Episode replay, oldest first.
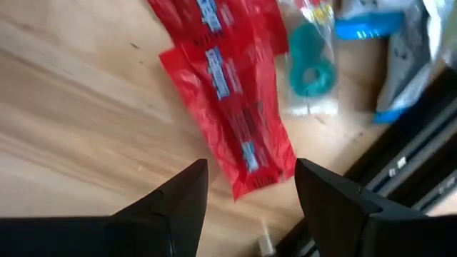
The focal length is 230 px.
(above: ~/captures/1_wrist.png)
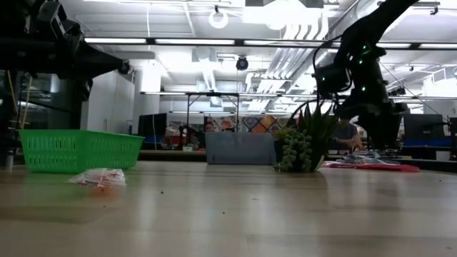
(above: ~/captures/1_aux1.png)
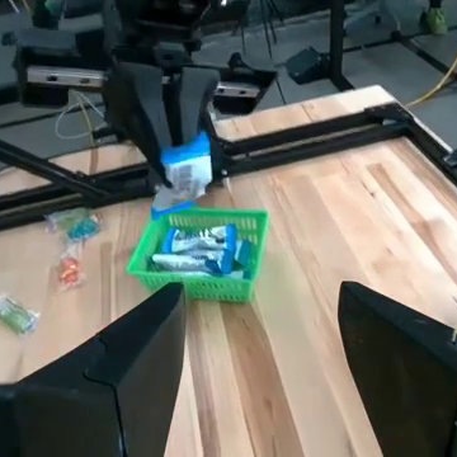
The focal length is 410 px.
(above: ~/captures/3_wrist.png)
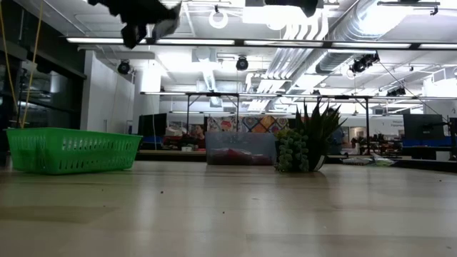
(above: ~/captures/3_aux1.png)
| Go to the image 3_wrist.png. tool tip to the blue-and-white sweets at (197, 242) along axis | 36 cm |
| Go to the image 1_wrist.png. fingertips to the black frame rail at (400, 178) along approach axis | 4 cm |
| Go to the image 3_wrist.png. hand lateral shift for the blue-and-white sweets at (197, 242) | 5 cm left |
